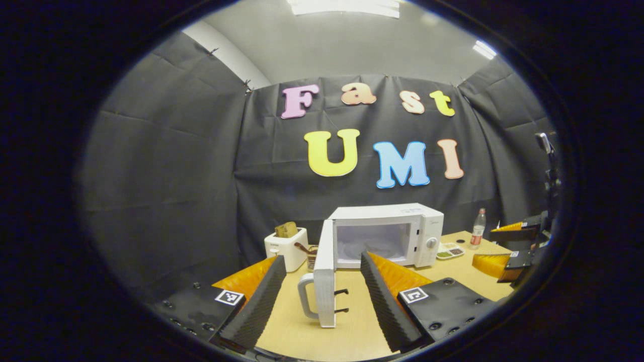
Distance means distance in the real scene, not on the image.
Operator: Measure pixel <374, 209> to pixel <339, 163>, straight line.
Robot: 15.8 inches.
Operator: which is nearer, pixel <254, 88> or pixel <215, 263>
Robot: Pixel <215, 263>.
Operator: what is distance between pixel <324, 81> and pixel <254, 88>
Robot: 27.7 inches.
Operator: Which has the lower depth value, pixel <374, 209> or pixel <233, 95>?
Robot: Pixel <374, 209>.
